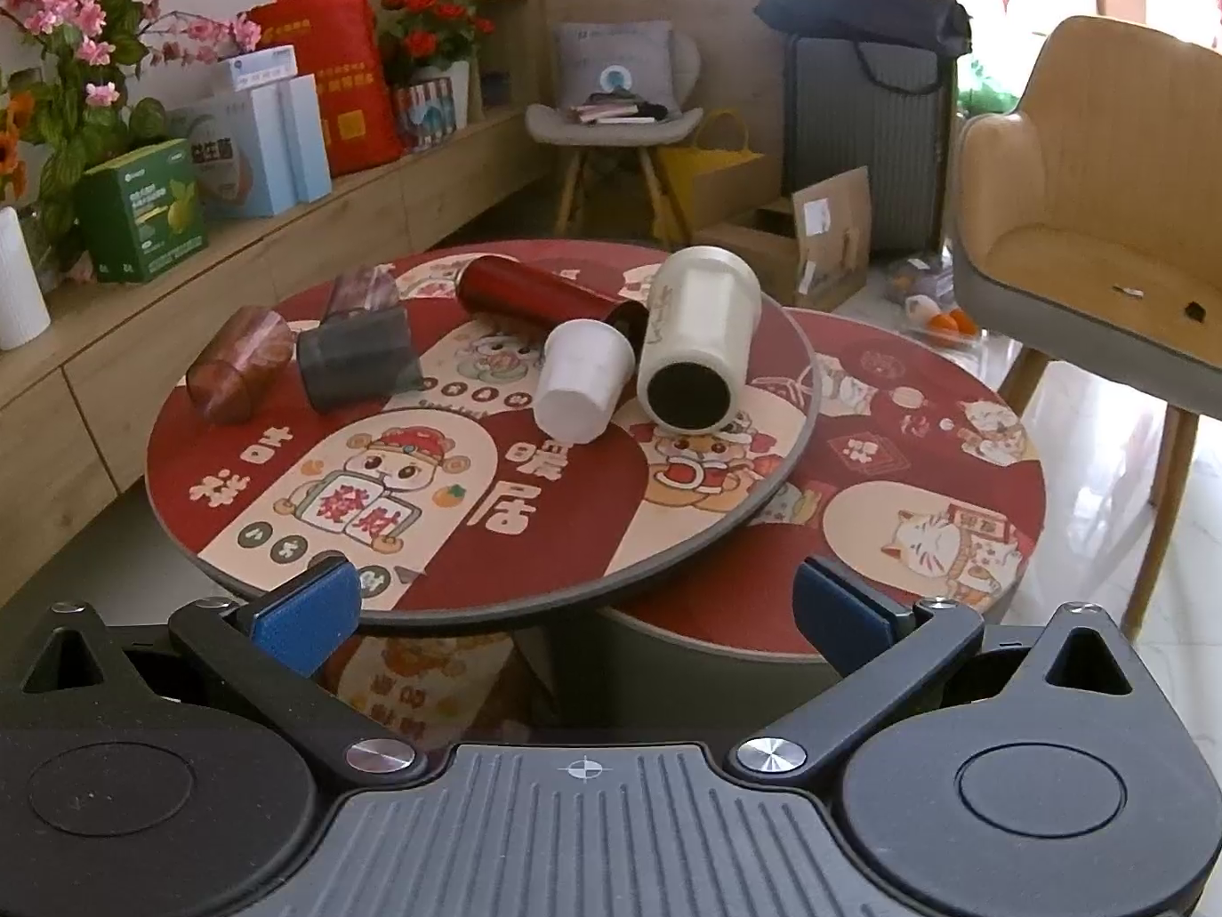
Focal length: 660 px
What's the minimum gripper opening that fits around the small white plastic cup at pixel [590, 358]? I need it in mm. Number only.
56
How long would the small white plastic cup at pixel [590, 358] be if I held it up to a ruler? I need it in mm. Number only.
89
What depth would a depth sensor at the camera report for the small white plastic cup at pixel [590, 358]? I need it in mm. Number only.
442
